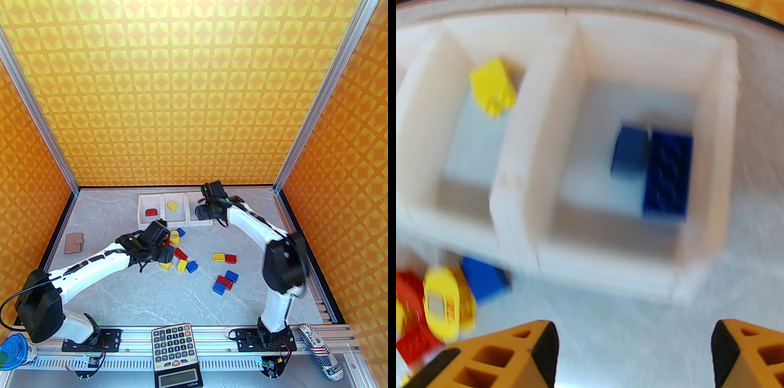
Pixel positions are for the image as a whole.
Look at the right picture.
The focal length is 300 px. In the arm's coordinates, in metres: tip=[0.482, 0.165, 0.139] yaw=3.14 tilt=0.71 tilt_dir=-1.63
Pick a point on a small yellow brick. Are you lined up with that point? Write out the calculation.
Small yellow brick: at (491, 85)
Spot straight below the gripper: (624, 290)
Offset right in the picture ≈ -0.109 m
Offset up in the picture ≈ 0.155 m
Picture right, in the arm's axes = (cos(yaw), sin(yaw)) = (cos(3.14), sin(3.14)) = (-1.000, 0.002)
Picture up, in the arm's axes = (-sin(yaw), cos(yaw)) = (-0.002, -1.000)
Move = offset right * picture right + offset up * picture up = -0.109 * (-1.000, 0.002) + 0.155 * (-0.002, -1.000) = (0.109, -0.155) m
New position = tip + move = (0.482, 0.165) + (0.109, -0.155) = (0.591, 0.010) m
Distance to move = sqrt(0.109^2 + (-0.155)^2) = 0.189 m
Lined up (within 0.02 m)? 0.189 >= 0.02, so no
